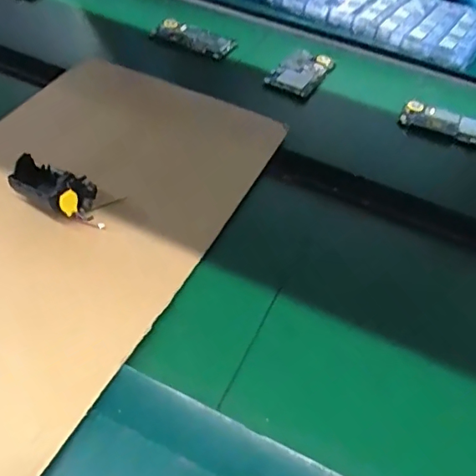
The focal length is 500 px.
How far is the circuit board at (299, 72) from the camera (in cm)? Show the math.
Edge pixels: (263, 84), (334, 62)
Actual size ≈ 10.5 cm
Size in the image = √((334 − 263)² + (84 − 62)²) = 74 px
Distance from the camera = focal length × actual size ÷ size in the image = 500 × 10.5 ÷ 74 = 70.9 cm
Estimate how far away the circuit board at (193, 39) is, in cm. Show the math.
Edge pixels: (156, 26), (230, 52)
Actual size ≈ 11.7 cm
Size in the image = √((230 − 156)² + (52 − 26)²) = 78 px
Distance from the camera = focal length × actual size ÷ size in the image = 500 × 11.7 ÷ 78 = 75.0 cm
